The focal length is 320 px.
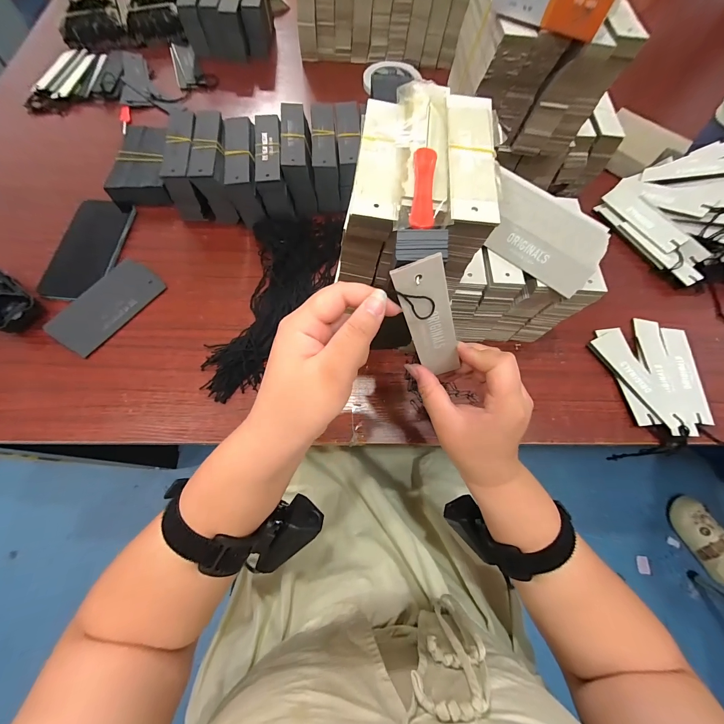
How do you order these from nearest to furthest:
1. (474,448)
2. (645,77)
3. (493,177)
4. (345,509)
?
(493,177)
(474,448)
(345,509)
(645,77)

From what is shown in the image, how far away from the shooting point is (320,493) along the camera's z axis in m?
0.480

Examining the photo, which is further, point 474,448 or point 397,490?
point 397,490

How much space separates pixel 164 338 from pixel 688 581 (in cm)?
151.2

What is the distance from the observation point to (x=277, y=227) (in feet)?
1.439

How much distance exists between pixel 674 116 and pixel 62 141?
161.1cm

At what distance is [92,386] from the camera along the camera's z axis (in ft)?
1.210

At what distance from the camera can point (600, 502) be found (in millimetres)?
1048

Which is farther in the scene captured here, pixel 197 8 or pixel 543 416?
pixel 197 8

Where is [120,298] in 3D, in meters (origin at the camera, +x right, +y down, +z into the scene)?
(-0.303, -0.080, 0.402)

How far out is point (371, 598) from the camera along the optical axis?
1.162 ft

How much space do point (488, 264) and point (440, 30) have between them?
0.569m

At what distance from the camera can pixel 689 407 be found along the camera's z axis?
15.00 inches

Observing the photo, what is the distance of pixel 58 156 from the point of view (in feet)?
1.688

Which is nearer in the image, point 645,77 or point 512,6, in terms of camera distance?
point 512,6

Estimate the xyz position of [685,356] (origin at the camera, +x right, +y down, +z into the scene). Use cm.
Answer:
(41.4, -0.7, 40.9)

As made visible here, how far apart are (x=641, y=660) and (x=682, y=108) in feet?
4.899

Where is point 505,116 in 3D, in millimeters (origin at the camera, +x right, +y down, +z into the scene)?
(160, -274, 357)

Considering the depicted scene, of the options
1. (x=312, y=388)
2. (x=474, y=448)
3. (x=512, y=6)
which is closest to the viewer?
(x=312, y=388)

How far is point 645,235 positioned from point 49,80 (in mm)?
996

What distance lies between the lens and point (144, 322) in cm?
40.0

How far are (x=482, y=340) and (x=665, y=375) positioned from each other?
0.225m

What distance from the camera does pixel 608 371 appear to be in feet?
1.311
